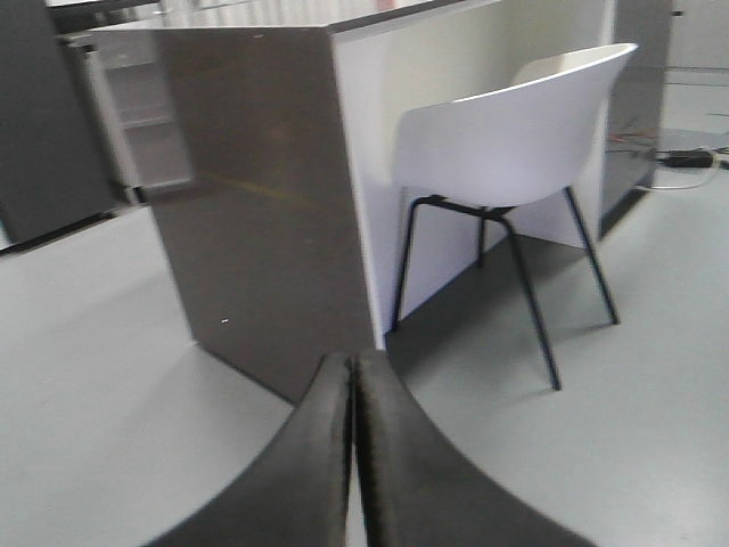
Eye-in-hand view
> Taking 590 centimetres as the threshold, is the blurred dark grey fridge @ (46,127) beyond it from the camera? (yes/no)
no
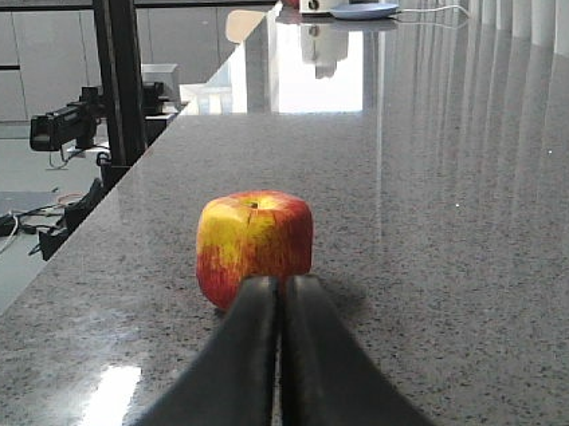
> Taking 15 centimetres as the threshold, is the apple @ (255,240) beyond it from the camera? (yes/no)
yes
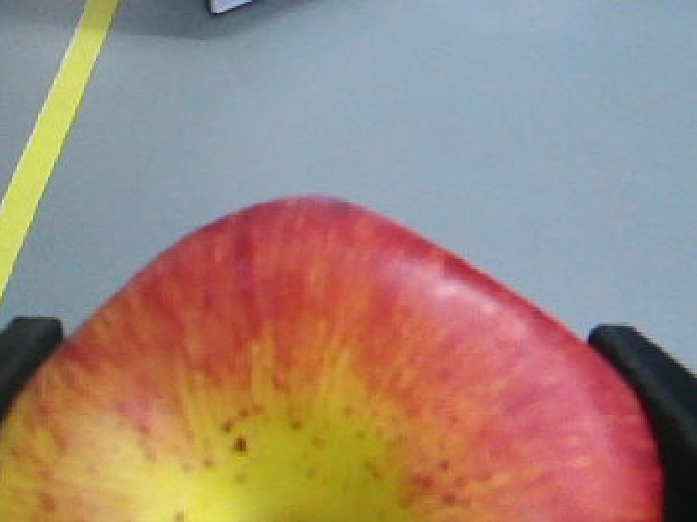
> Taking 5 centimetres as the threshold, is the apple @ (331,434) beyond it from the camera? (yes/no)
yes
